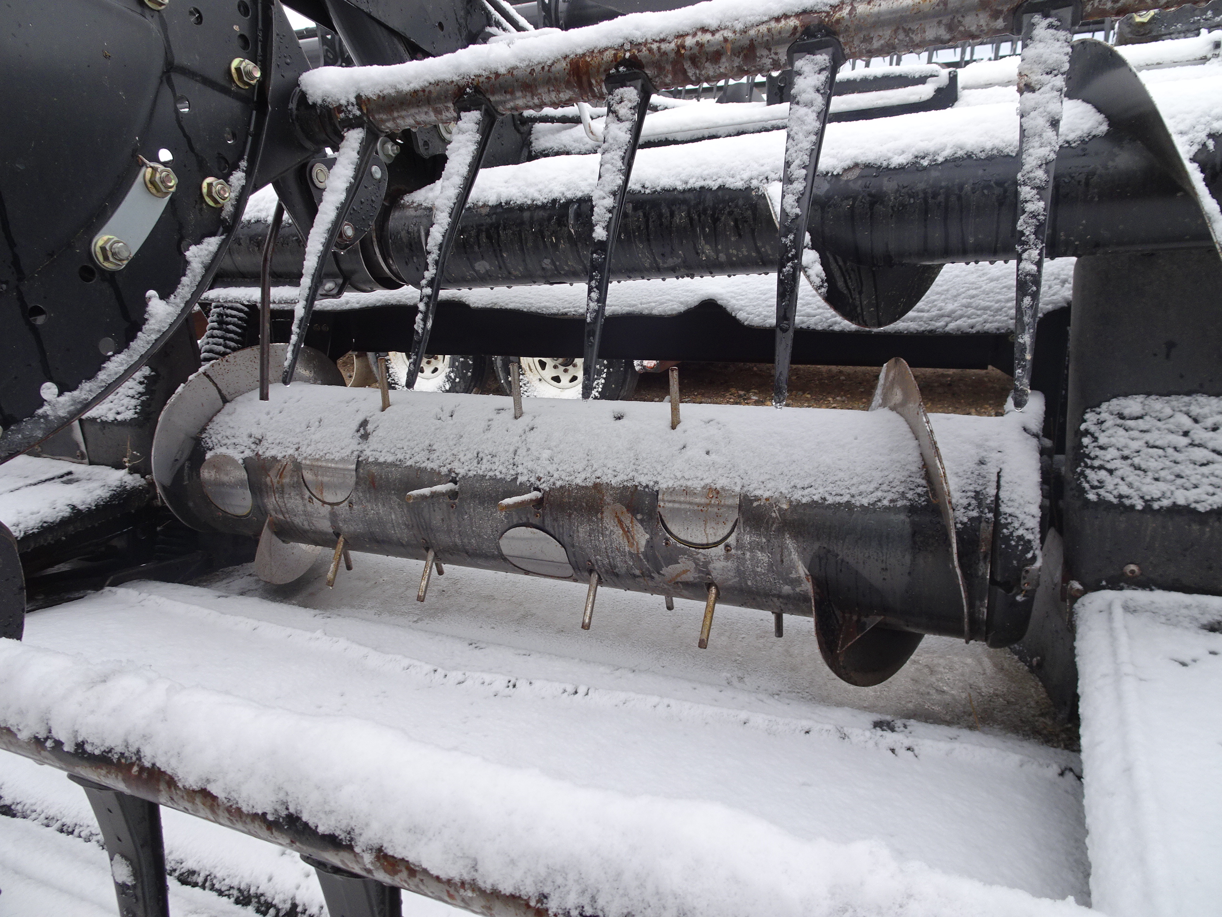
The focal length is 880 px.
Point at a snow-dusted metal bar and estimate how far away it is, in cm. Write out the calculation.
Pixel: (1036, 176)
Edge pixels: (1018, 407), (1047, 15)
Apparent size = √((1047 − 1018)² + (407 − 15)²) = 393 px
Physical size ≈ 31.5 cm
Distance = focal length × physical size / apparent size = 880 × 31.5 / 393 = 70.5 cm
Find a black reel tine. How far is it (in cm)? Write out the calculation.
Pixel: (611, 199)
Edge pixels: (582, 397), (631, 70)
Apparent size = √((631 − 582)² + (397 − 70)²) = 331 px
Physical size ≈ 30.5 cm
Distance = focal length × physical size / apparent size = 880 × 30.5 / 331 = 81.1 cm
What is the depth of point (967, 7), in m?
0.68
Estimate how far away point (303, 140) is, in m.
0.96
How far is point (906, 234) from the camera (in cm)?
84.2
